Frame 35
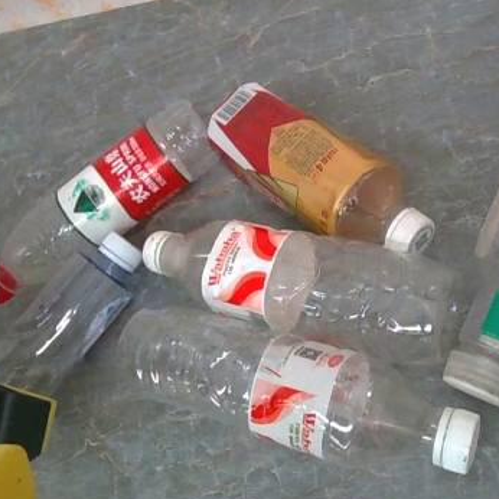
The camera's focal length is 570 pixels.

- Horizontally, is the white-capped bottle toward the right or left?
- Right.
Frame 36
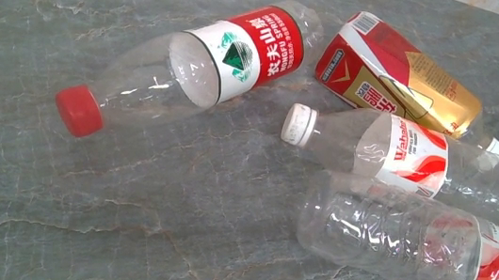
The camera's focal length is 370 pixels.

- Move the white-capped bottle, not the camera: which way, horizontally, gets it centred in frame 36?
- Left.
